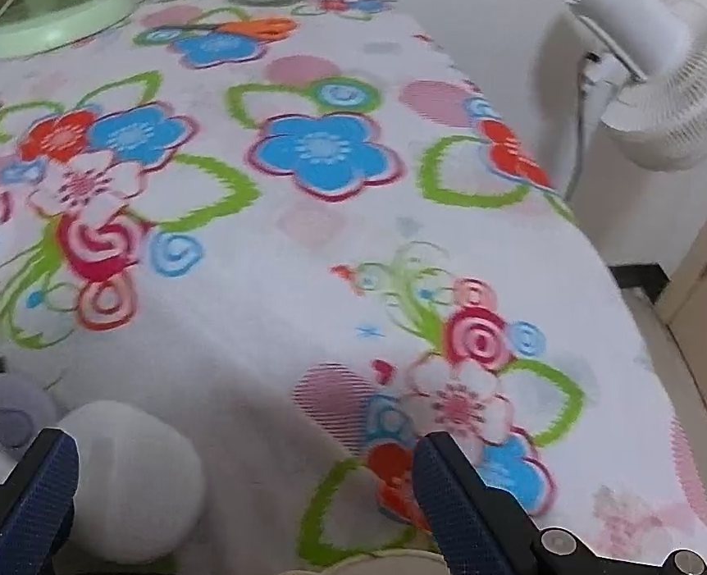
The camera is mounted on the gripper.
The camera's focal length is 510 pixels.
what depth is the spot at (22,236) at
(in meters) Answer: Approximately 0.207 m
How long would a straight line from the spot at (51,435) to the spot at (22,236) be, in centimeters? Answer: Approximately 15.9 cm
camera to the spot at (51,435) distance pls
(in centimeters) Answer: Approximately 9.4 cm
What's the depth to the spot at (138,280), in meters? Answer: Approximately 0.195 m
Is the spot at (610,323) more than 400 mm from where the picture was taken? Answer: No
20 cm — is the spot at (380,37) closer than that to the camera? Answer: No
